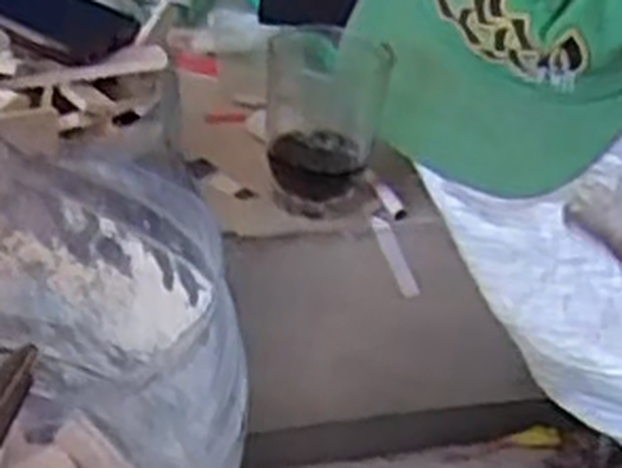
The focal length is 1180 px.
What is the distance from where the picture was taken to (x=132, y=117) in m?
0.64

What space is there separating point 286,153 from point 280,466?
234mm

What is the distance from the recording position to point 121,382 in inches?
22.84

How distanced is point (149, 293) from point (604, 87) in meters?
0.30

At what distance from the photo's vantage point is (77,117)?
0.61 metres

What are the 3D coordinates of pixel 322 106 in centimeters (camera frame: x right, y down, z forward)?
(0.6, -7.4, 69.5)

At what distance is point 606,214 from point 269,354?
0.21 m

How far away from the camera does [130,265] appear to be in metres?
0.56

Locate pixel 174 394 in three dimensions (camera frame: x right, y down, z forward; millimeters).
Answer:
(-65, 77, 561)

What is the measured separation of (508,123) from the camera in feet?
2.31

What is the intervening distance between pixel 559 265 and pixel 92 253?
266mm

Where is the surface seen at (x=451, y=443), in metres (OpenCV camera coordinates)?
(0.097, 0.146, 0.834)

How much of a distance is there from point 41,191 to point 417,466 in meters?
0.38

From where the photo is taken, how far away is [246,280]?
2.258ft

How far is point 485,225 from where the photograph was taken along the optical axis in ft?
2.25

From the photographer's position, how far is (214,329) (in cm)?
52.1

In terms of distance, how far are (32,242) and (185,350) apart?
0.10 meters

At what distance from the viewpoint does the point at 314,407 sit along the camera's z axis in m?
0.74
